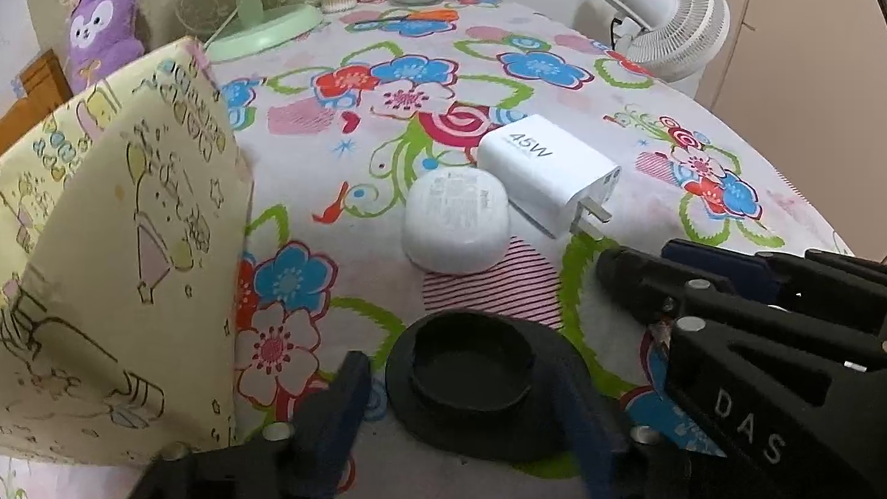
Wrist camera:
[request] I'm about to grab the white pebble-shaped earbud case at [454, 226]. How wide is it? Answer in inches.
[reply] 1.7 inches
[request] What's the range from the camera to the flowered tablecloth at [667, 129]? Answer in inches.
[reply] 9.3 inches
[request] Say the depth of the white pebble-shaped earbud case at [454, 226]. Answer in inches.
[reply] 5.7 inches
